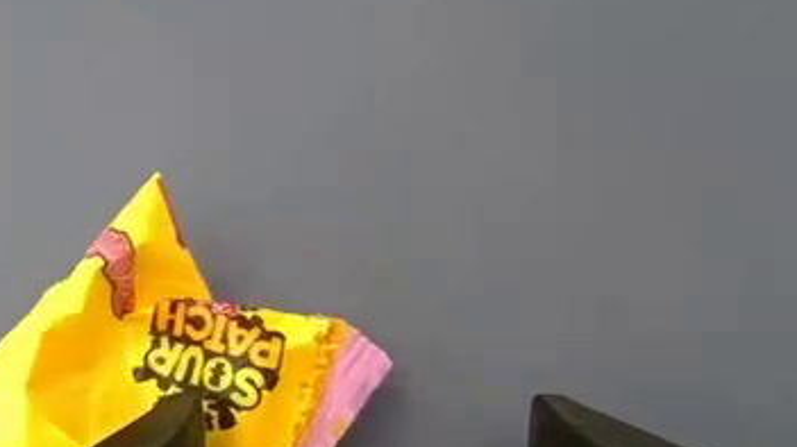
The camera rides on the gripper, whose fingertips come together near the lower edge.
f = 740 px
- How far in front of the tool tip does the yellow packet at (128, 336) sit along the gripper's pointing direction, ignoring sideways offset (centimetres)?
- 0.7 centimetres
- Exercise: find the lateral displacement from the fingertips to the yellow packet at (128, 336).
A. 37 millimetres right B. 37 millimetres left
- B
